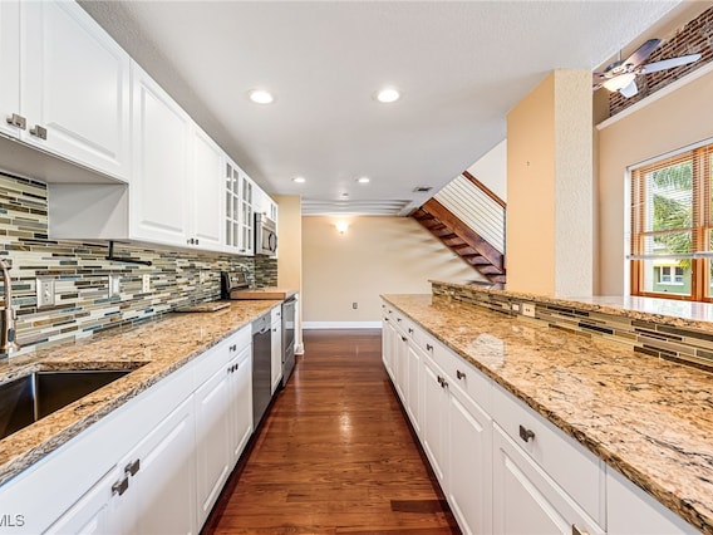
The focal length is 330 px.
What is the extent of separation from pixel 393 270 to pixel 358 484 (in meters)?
5.05

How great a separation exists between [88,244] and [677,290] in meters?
5.61

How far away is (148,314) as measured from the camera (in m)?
1.97

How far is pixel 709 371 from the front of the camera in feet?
3.46

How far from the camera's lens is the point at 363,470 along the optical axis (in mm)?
1966

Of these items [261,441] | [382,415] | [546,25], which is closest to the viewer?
[546,25]

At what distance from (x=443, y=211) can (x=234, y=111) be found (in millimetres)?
4143

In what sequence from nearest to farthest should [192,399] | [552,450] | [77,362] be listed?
1. [552,450]
2. [77,362]
3. [192,399]

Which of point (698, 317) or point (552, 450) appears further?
point (698, 317)

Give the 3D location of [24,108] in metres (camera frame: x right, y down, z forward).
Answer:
(-0.95, -0.45, 0.89)

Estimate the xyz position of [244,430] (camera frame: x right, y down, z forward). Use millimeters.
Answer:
(-685, 984, 1962)

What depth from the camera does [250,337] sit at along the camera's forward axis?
2112 millimetres

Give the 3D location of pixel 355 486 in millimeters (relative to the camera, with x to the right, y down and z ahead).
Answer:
(-10, 1211, 1826)

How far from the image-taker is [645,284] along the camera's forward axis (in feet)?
14.6

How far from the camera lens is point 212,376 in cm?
151

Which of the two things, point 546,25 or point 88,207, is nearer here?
point 88,207

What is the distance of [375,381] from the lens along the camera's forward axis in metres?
3.49

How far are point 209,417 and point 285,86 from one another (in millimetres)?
1856

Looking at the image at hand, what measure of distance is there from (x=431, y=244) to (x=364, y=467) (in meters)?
5.22

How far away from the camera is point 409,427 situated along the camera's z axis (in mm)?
2484

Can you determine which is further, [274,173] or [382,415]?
[274,173]

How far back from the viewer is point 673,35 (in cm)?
397

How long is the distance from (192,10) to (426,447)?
248 cm
